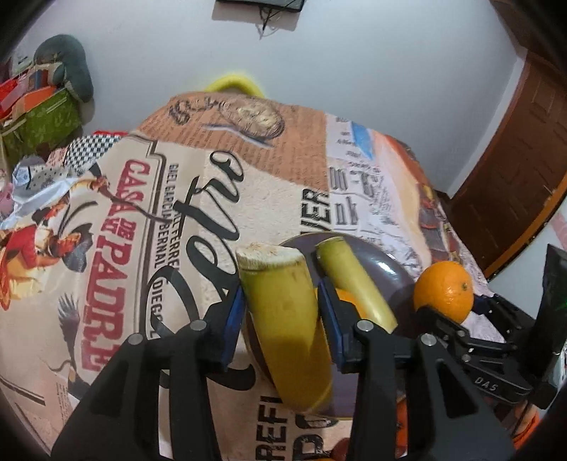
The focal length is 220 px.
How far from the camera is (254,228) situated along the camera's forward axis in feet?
0.786

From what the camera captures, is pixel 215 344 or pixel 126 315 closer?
pixel 215 344

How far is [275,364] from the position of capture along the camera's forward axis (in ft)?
0.331

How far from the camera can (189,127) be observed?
0.292 meters

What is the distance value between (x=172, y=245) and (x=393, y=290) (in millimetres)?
237

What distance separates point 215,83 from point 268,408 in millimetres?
1206

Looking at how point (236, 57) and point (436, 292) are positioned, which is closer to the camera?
point (436, 292)

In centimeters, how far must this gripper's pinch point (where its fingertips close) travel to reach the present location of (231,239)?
10.4

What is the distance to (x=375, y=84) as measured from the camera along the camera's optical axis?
980mm

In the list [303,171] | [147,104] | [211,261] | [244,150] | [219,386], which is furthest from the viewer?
[147,104]

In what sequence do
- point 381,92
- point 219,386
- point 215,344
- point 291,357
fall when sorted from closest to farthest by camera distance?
point 215,344
point 291,357
point 219,386
point 381,92

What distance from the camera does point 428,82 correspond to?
3.058 feet

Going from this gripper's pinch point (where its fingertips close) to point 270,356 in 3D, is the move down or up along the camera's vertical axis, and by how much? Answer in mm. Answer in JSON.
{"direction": "down", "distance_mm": 34}

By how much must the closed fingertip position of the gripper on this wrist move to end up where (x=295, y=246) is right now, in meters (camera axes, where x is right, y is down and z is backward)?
(0.012, -0.017, -0.088)

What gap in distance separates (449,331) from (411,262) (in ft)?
0.506

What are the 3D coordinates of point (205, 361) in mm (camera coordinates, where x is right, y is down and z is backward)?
(-27, 46, -62)

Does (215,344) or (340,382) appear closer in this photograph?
(215,344)

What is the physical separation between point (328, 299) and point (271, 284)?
27 millimetres

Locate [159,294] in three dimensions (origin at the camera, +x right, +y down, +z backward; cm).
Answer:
(-10.6, 5.6, -15.8)

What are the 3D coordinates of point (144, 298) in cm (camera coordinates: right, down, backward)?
(-12.1, 6.0, -15.4)

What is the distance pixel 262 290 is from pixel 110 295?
143mm

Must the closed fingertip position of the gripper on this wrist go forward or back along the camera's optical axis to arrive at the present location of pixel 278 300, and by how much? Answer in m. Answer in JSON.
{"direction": "back", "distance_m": 0.033}

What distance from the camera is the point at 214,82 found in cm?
89.3

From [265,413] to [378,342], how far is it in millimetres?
124

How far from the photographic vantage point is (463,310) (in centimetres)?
12.8

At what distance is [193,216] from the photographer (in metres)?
0.208

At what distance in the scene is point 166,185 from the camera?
236 millimetres
